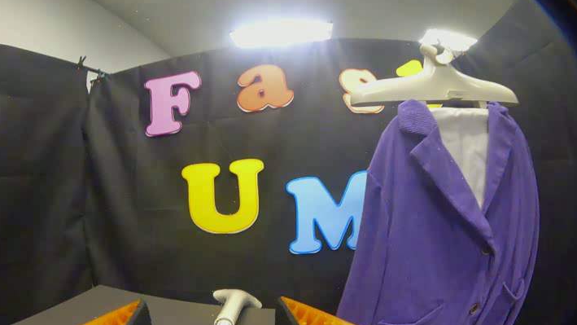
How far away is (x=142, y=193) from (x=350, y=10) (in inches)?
110.44

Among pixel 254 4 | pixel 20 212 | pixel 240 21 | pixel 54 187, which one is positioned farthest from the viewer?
pixel 240 21

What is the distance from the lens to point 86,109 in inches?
36.17

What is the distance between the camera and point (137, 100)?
0.959m

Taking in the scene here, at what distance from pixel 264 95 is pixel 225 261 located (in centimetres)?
72.3

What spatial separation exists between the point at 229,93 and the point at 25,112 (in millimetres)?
814

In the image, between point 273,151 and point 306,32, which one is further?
point 306,32

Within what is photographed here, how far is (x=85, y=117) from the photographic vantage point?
0.900m

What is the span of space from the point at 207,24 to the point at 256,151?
7.313ft

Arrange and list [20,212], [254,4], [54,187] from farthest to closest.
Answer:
[254,4] → [54,187] → [20,212]

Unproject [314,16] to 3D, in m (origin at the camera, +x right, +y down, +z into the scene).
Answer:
(0.414, -1.799, 2.500)

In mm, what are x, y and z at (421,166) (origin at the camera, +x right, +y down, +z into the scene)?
(200, 1, 361)

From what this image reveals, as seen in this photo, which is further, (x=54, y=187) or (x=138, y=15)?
(x=138, y=15)

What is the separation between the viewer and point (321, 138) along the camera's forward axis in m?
0.955

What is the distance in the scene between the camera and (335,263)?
2.821 feet

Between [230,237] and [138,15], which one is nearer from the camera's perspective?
[230,237]

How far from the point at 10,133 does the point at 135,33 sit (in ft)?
6.607

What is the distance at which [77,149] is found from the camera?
84.8 centimetres

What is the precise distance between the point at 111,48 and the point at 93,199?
1.614m

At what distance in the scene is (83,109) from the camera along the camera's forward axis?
908mm

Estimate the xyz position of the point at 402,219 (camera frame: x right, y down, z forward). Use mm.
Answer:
(171, 86, 357)

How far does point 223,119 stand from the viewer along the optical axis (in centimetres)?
98.5

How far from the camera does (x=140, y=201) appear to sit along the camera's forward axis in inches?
34.44
